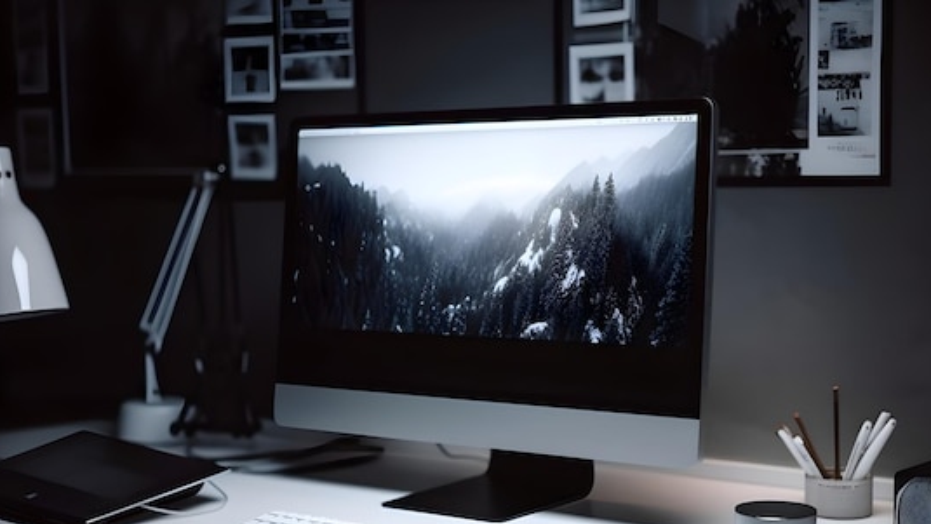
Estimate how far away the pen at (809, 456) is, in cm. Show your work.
Edge pixels: (795, 434), (822, 478)
Physical span across the line of sight ≈ 6.2 cm
Span in the image = √((822 − 795)² + (478 − 434)²) = 52 px
Focal length ≈ 1350 px
Depth = focal length × physical span / span in the image = 1350 × 6.2 / 52 = 161.0 cm
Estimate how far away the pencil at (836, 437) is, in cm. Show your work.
Edge pixels: (835, 385), (836, 478)
Physical span across the line of sight ≈ 11.5 cm
Span in the image = √((836 − 835)² + (478 − 385)²) = 93 px
Depth = focal length × physical span / span in the image = 1350 × 11.5 / 93 = 166.9 cm
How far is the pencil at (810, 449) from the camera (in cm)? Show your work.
Edge pixels: (794, 414), (827, 478)
Physical span across the line of sight ≈ 8.9 cm
Span in the image = √((827 − 794)² + (478 − 414)²) = 72 px
Depth = focal length × physical span / span in the image = 1350 × 8.9 / 72 = 166.9 cm
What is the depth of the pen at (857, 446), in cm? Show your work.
Edge pixels: (870, 420), (846, 480)
Physical span across the line of sight ≈ 7.8 cm
Span in the image = √((870 − 846)² + (480 − 420)²) = 65 px
Depth = focal length × physical span / span in the image = 1350 × 7.8 / 65 = 162.0 cm
